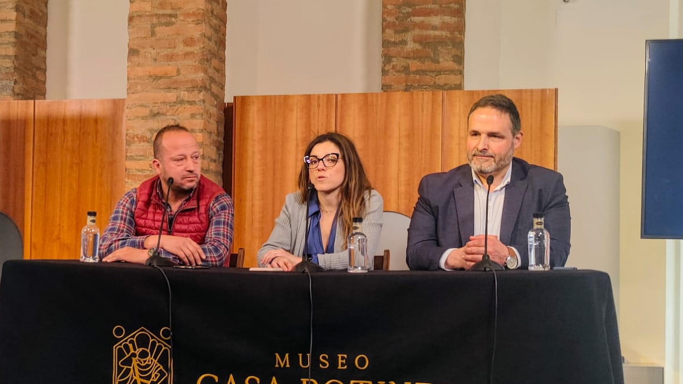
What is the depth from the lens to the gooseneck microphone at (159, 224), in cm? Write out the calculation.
Edge pixels: (153, 178), (161, 267)
Real size across the line of sight ≈ 24.4 cm
Size in pixels = √((161 − 153)² + (267 − 178)²) = 89 px
Focal length ≈ 740 px
Depth = focal length × real size / size in pixels = 740 × 24.4 / 89 = 202.9 cm
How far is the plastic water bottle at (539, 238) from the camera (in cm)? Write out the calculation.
Edge pixels: (537, 213), (539, 270)
Real size across the line of sight ≈ 16.0 cm
Size in pixels = √((539 − 537)² + (270 − 213)²) = 57 px
Depth = focal length × real size / size in pixels = 740 × 16.0 / 57 = 207.7 cm
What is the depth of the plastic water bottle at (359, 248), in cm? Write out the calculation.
Edge pixels: (358, 217), (357, 272)
Real size across the line of sight ≈ 15.4 cm
Size in pixels = √((358 − 357)² + (272 − 217)²) = 55 px
Depth = focal length × real size / size in pixels = 740 × 15.4 / 55 = 207.2 cm
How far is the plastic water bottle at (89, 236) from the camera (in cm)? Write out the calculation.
Edge pixels: (90, 210), (89, 262)
Real size across the line of sight ≈ 17.2 cm
Size in pixels = √((90 − 89)² + (262 − 210)²) = 52 px
Depth = focal length × real size / size in pixels = 740 × 17.2 / 52 = 244.8 cm
